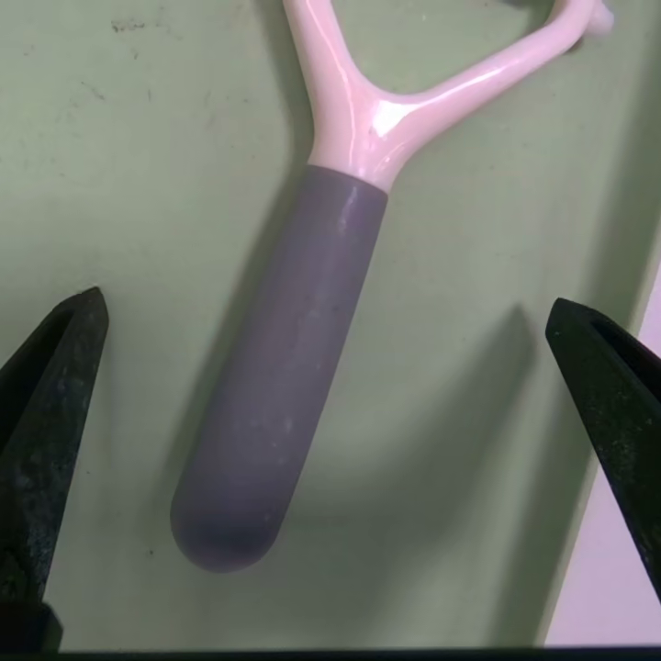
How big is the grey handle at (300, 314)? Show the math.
Actual size ≈ 8.3 cm
Opposite edges: (206, 569), (351, 177)
Size in pixels = √((351 - 206)² + (569 - 177)²) = 418 px
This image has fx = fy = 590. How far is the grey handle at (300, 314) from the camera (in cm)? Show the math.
Depth = focal length · actual size / size in pixels = 590 · 8.3 / 418 = 11.7 cm
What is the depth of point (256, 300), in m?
0.117
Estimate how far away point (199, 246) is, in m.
0.127
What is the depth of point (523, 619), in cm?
15.2
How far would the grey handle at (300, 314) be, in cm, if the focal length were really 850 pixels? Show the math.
Depth = focal length · actual size / size in pixels = 850 · 8.3 / 418 = 16.9 cm
